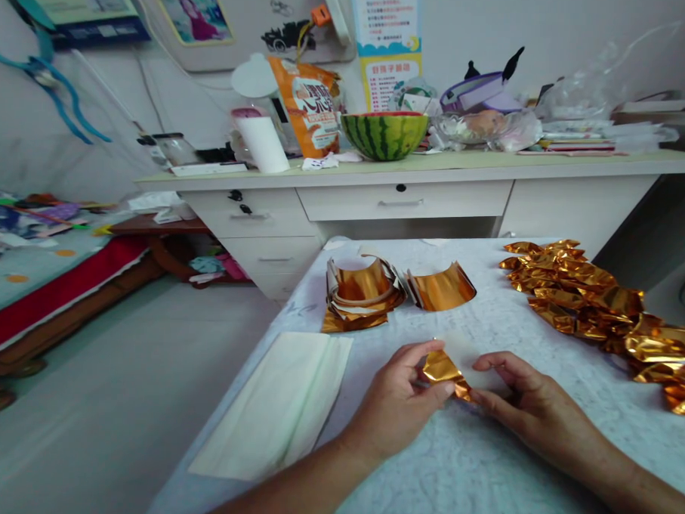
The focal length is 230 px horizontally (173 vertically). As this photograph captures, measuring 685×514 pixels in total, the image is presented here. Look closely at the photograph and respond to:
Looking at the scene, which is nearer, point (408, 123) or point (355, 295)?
point (355, 295)

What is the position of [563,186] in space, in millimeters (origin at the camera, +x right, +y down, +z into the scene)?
(484, -211, 423)

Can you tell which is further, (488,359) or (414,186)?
(414,186)

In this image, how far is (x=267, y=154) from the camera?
1.836 feet

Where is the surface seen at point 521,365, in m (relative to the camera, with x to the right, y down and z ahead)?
(0.174, 0.143, 0.197)

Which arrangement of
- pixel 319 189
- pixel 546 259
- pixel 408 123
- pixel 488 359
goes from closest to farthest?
pixel 488 359, pixel 546 259, pixel 408 123, pixel 319 189

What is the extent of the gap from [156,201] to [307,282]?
3.715 ft

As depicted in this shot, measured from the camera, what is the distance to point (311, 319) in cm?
42.3

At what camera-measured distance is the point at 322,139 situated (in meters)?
0.707

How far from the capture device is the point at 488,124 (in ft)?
1.595

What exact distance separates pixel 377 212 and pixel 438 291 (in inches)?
12.41

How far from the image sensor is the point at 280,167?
58.2cm

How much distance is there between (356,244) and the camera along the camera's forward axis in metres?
0.622

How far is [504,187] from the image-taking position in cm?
45.8

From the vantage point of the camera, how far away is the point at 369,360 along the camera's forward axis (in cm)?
32.8

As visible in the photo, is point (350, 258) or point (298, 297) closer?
point (298, 297)

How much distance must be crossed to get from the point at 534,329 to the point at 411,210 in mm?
419

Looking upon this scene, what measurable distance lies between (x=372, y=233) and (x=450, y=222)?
372 millimetres

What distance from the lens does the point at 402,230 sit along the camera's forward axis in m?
1.053

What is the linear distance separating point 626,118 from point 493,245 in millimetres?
658

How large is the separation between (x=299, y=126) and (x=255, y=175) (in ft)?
0.763

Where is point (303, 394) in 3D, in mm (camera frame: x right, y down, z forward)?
(-43, 220, 301)

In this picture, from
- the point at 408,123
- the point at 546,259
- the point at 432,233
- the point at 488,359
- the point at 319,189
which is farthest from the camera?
the point at 432,233
